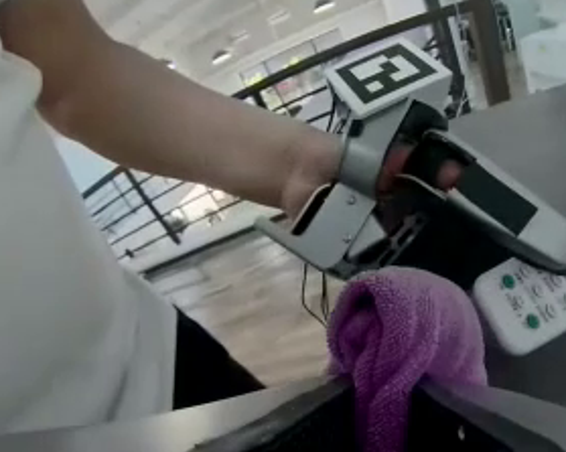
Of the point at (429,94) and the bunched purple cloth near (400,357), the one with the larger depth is the point at (429,94).
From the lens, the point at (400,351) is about 3.5 in away.
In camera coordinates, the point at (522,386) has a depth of 5.3 in.
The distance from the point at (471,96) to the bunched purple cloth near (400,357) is 97.6 in.
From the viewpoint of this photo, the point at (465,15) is 60.7 in away.
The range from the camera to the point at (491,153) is 14.4 in.
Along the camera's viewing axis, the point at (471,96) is 74.6 in out.
